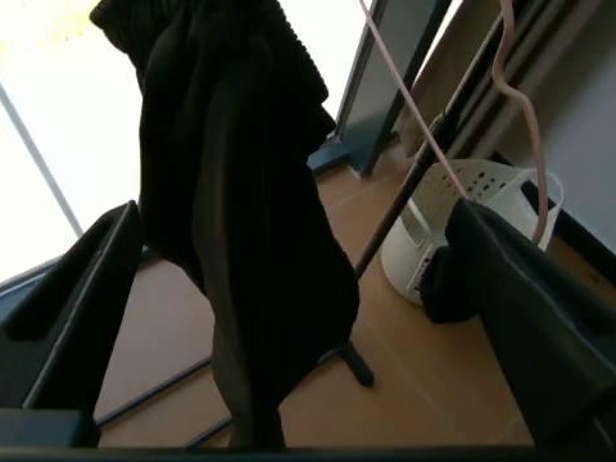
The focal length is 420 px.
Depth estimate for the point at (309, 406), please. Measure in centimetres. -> 114.7
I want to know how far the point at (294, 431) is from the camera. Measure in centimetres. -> 110.3
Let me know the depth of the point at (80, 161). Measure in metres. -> 1.038
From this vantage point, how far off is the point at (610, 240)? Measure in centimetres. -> 149.6
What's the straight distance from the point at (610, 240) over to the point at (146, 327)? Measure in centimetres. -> 152.8
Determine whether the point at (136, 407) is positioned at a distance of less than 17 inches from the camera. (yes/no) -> No
